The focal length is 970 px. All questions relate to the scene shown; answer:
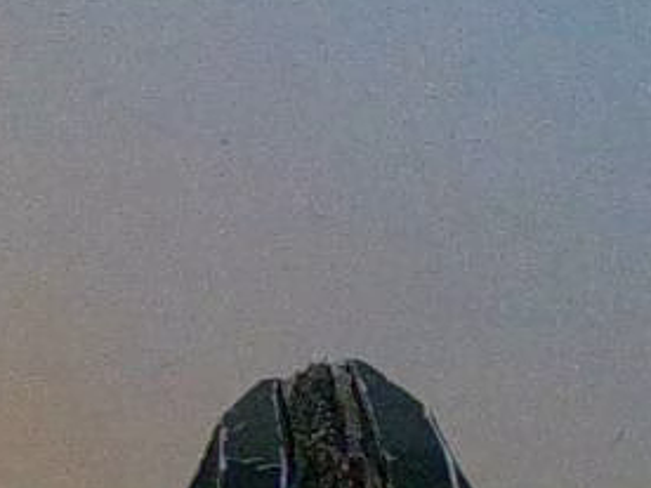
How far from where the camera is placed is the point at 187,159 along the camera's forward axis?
25.2 centimetres

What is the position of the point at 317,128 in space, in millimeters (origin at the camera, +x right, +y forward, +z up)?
(-3, 241, 28)

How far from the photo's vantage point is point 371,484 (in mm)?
82

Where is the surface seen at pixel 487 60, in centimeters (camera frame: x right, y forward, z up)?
(3.6, 22.5, 4.1)

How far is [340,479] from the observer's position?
83 millimetres

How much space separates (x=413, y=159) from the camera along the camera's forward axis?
24.4cm

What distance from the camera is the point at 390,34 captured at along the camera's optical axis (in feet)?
0.733

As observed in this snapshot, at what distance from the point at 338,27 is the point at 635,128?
72 millimetres

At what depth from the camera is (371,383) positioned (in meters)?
0.096

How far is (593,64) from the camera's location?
223mm

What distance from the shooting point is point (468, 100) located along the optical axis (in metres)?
0.232

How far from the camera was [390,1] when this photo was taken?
219mm

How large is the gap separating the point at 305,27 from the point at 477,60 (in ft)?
0.130

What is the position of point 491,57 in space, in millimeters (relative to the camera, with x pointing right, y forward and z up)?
(37, 225, 42)
